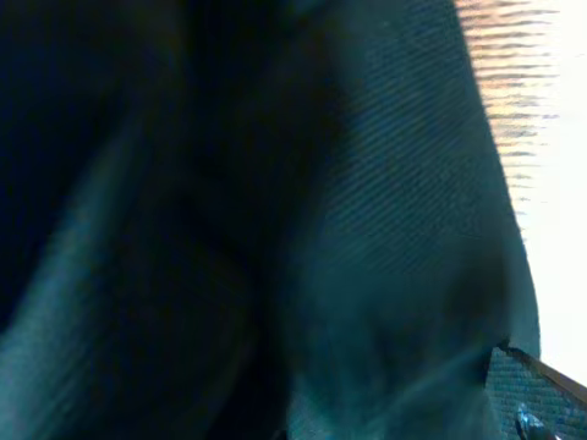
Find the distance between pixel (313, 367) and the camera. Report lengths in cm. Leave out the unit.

10.1

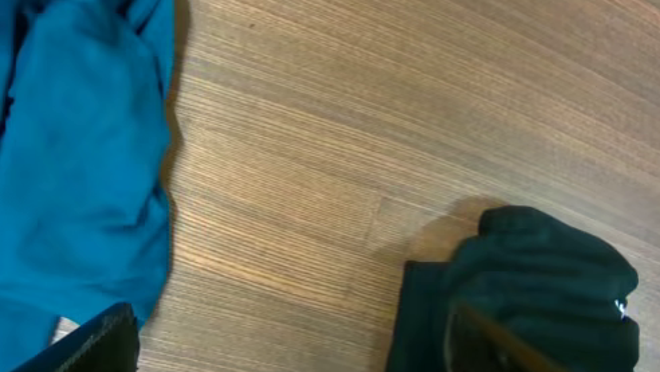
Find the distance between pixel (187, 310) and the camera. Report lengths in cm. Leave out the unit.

31.2

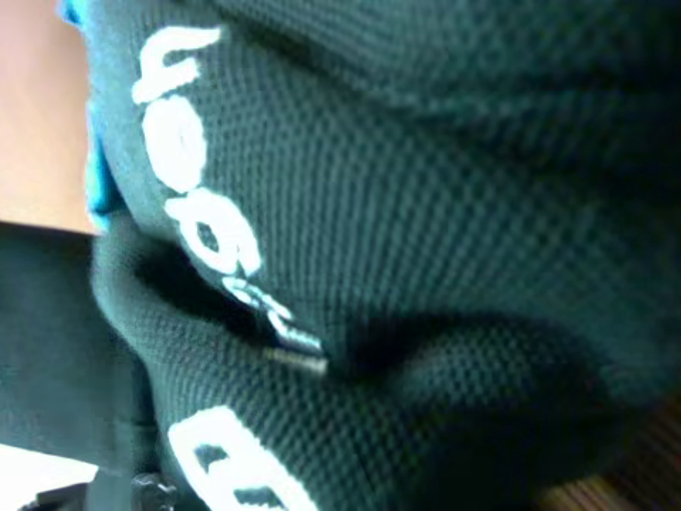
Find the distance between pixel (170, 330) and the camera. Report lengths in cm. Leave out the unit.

7.4

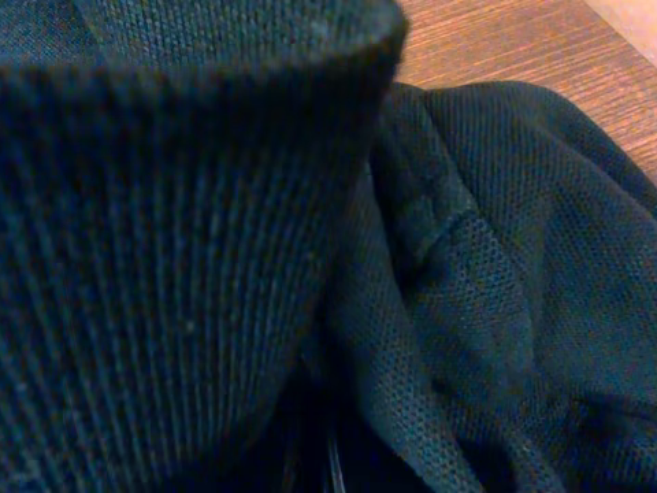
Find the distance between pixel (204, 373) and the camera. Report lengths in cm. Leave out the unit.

6.2

